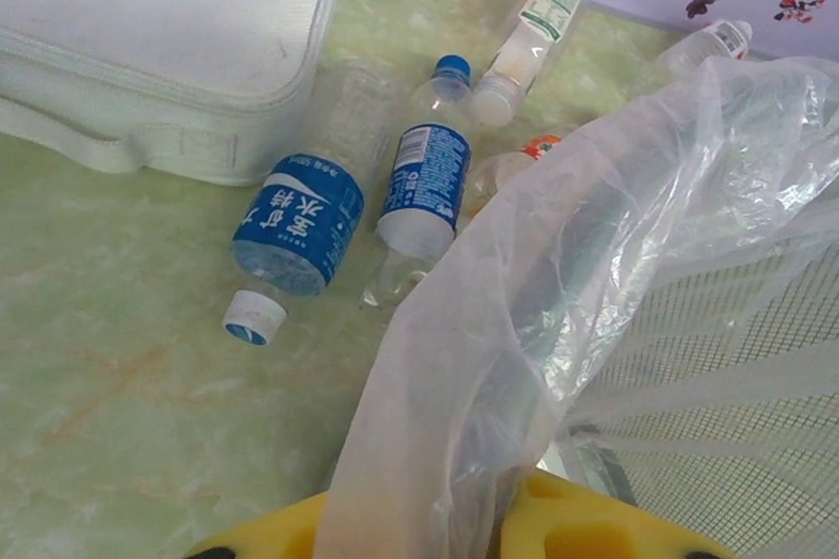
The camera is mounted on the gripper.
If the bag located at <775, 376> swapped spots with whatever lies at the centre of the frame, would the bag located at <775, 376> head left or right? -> left
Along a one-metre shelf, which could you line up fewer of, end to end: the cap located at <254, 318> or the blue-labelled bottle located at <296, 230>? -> the blue-labelled bottle
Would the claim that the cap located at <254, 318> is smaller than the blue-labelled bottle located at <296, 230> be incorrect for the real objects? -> no
